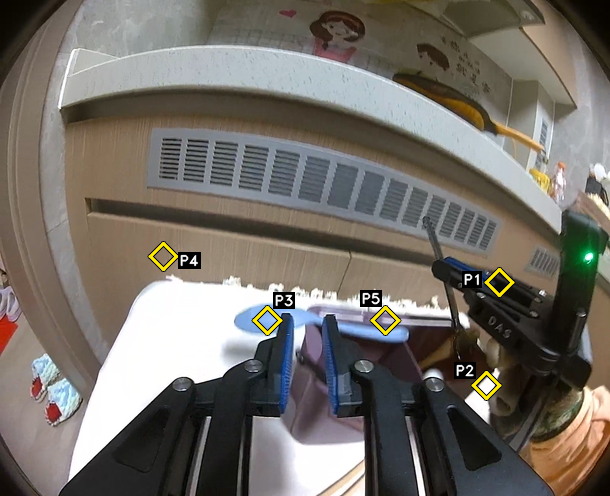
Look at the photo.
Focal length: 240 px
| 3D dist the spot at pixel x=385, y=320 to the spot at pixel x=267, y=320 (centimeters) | 10.9 |
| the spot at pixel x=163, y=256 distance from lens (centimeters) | 30.5 |
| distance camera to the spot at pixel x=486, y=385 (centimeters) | 25.2 |
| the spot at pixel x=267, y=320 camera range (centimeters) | 17.1 |
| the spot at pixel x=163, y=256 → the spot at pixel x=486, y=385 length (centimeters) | 54.9 |
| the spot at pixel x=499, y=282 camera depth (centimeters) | 16.9 |
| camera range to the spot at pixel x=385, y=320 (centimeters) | 20.4 |
